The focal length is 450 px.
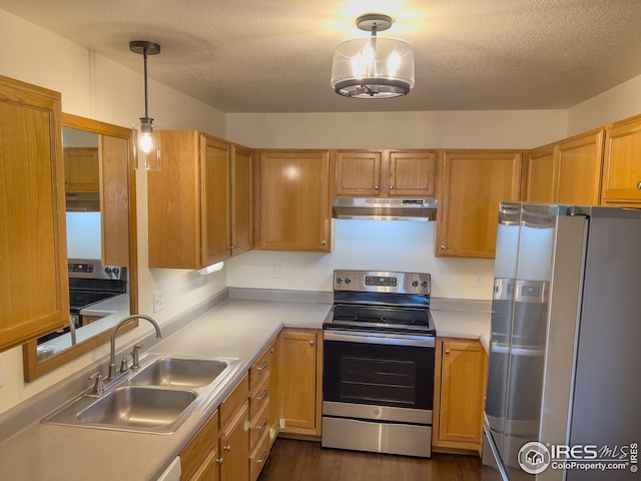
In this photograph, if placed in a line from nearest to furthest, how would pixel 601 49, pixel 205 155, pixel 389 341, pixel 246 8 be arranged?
pixel 246 8 → pixel 601 49 → pixel 205 155 → pixel 389 341

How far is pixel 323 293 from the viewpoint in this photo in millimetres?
3637

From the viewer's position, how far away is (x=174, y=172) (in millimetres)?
2424

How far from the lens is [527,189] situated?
3070 mm

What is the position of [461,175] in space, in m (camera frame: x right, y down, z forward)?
(0.97, -0.45, 3.12)

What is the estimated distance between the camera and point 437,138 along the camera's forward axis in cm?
339

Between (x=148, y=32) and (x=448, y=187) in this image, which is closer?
(x=148, y=32)

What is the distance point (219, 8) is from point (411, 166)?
1.92 metres

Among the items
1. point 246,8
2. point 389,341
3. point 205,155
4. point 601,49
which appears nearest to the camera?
point 246,8

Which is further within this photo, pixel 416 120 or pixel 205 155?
pixel 416 120

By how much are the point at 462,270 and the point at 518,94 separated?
1.33 meters

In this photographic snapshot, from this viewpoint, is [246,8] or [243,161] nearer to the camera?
[246,8]

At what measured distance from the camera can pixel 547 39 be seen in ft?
5.77

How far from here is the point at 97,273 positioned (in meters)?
2.10

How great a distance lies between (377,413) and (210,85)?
7.68ft

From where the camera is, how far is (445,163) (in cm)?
312

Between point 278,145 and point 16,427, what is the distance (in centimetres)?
254

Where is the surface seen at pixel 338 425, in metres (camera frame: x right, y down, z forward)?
(0.12, 1.26, 3.07)

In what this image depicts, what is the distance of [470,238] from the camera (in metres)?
3.14

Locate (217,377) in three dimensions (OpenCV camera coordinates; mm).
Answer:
(-484, 645, 2123)

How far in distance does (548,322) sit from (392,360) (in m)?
1.74

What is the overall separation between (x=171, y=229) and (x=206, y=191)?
282 mm

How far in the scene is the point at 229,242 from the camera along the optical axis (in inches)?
115
